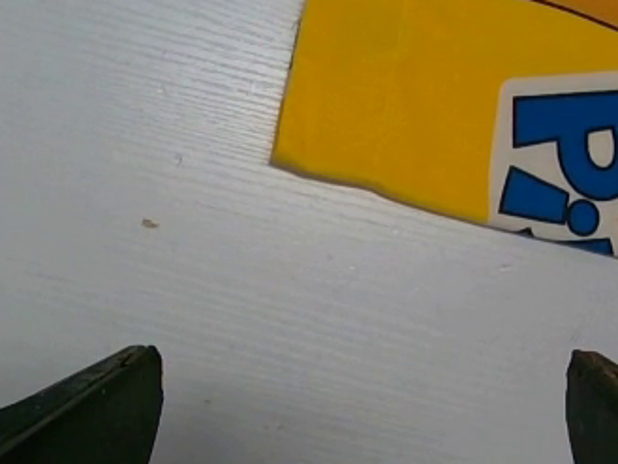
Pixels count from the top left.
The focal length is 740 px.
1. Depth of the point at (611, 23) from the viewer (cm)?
approximately 33.6cm
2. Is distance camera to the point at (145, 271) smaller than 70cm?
yes
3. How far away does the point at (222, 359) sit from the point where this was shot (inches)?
approximately 12.7in
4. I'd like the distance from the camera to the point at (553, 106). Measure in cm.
approximately 33.4cm
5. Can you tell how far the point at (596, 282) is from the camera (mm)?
approximately 337mm
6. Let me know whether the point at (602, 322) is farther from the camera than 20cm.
yes
